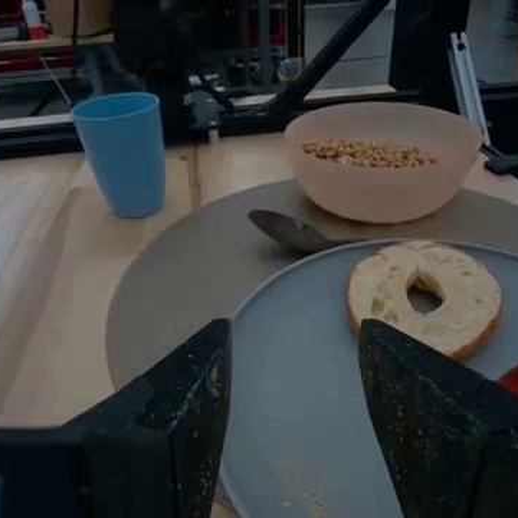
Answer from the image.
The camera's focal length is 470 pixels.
- Turn this picture upside down. Is the bagel then on the right or left of the light blue cup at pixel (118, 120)?
[a] left [b] right
- [a] left
- Suppose the picture is reflected across a vertical line. Would the light blue cup then sit to the left or right of the bagel?
[a] left [b] right
- [b] right
- If your eyes travel up the frame, which of the bagel or the light blue cup is the final one they meet?
[a] the light blue cup [b] the bagel
- [a] the light blue cup
